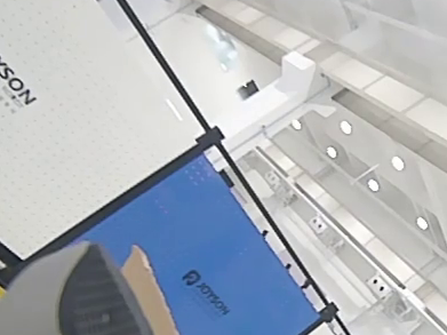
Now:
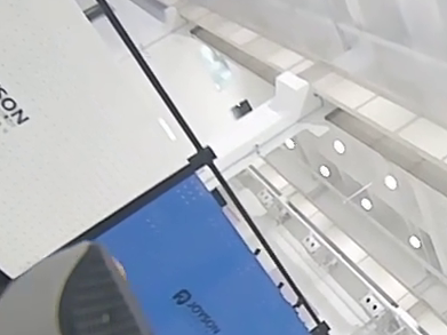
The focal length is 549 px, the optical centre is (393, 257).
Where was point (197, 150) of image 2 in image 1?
[205, 130]
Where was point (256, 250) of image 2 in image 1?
[264, 231]
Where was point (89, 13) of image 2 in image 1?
out of view
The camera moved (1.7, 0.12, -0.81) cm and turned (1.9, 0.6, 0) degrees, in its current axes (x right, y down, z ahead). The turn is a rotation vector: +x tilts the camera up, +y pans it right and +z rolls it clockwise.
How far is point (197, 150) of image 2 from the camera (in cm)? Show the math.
Same point in image 1: (205, 130)
Lens distortion: small
Without the rotation = (205, 130) rotated by (-1.9, -0.6, 0) degrees = (200, 149)
Parallax in x = 200 - 197 = 3 px, too small to triangulate
Depth by eye ≈ 260.0 cm
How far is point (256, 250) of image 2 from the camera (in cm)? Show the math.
Same point in image 1: (264, 231)
Lens distortion: small
Without the rotation = (264, 231) rotated by (-1.9, -0.6, 0) degrees = (258, 249)
Parallax in x = 258 - 256 = 2 px, too small to triangulate
Depth by eye ≈ 309.9 cm
